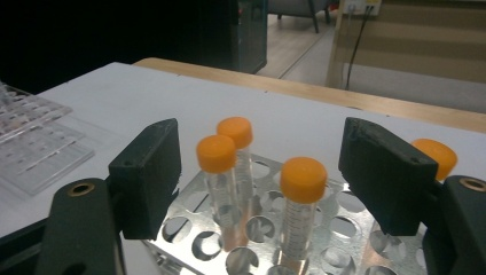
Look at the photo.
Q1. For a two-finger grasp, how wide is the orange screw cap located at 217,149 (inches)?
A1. 0.8 inches.

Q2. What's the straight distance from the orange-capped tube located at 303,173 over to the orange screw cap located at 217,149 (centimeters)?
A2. 4.5 centimeters.

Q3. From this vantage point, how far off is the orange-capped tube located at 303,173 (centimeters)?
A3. 11.0 centimeters.

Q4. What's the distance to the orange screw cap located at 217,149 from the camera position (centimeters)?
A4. 12.8 centimeters.

